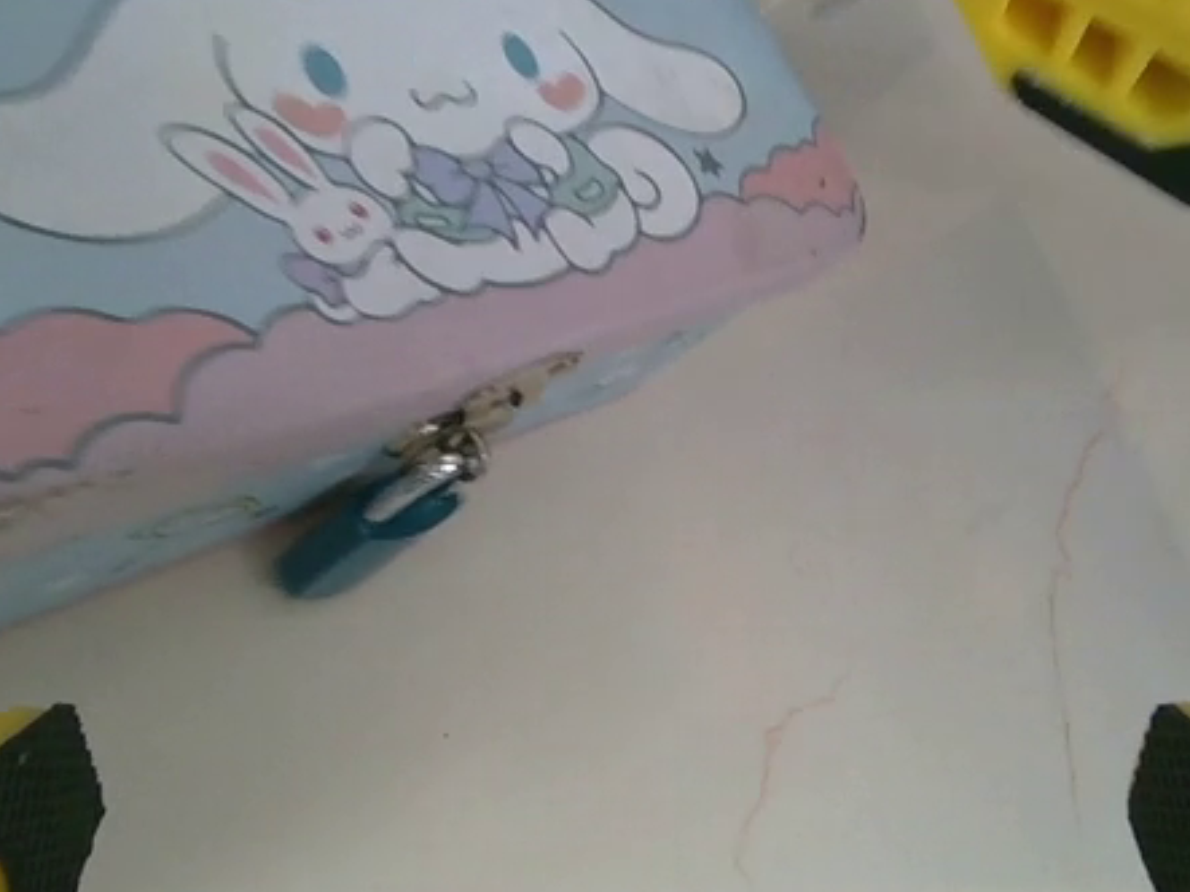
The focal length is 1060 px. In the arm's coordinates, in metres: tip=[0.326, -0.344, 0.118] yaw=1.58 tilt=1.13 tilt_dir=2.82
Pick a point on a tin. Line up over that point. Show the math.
Tin: pixel (267, 71)
Spot straight below the gripper: (255, 869)
Offset right in the picture ~ -0.037 m
Offset up in the picture ~ 0.084 m
Picture right, in the arm's axes = (cos(yaw), sin(yaw)) = (cos(1.58), sin(1.58)) = (-0.009, 1.000)
Picture up, in the arm's axes = (-sin(yaw), cos(yaw)) = (-1.000, -0.009)
Move = offset right * picture right + offset up * picture up = -0.037 * (-0.009, 1.000) + 0.084 * (-1.000, -0.009) = (-0.084, -0.038) m
New position = tip + move = (0.326, -0.344) + (-0.084, -0.038) = (0.242, -0.382) m
Length of the move = sqrt((-0.084)**2 + (-0.038)**2) = 0.092 m
Lined up before the move (within 0.02 m)? 0.092 >= 0.02, so no
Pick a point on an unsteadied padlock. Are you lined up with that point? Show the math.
Unsteadied padlock: pixel (363, 530)
Spot straight below the gripper: (255, 869)
Offset right in the picture ~ 0.002 m
Offset up in the picture ~ 0.048 m
Picture right, in the arm's axes = (cos(yaw), sin(yaw)) = (cos(1.58), sin(1.58)) = (-0.009, 1.000)
Picture up, in the arm's axes = (-sin(yaw), cos(yaw)) = (-1.000, -0.009)
Move = offset right * picture right + offset up * picture up = 0.002 * (-0.009, 1.000) + 0.048 * (-1.000, -0.009) = (-0.048, 0.002) m
New position = tip + move = (0.326, -0.344) + (-0.048, 0.002) = (0.278, -0.342) m
Length of the move = sqrt((-0.048)**2 + 0.002**2) = 0.048 m
Lined up (within 0.02 m)? 0.048 >= 0.02, so no
